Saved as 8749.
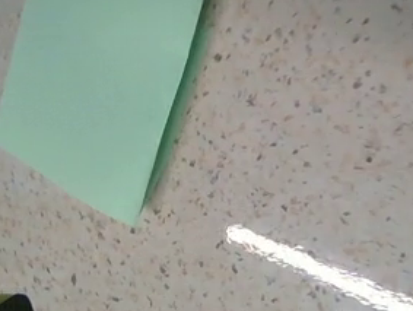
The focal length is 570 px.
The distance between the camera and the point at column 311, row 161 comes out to 21.4 cm.
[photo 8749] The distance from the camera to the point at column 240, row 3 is 22.8 cm.
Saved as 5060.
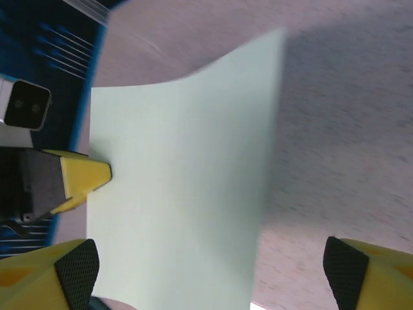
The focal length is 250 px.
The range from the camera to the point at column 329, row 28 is 29.2 cm.
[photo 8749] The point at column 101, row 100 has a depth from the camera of 27.8 cm.
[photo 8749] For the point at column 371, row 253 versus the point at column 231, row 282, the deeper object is the point at column 231, row 282.
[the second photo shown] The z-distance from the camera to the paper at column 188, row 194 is 19.6 cm.
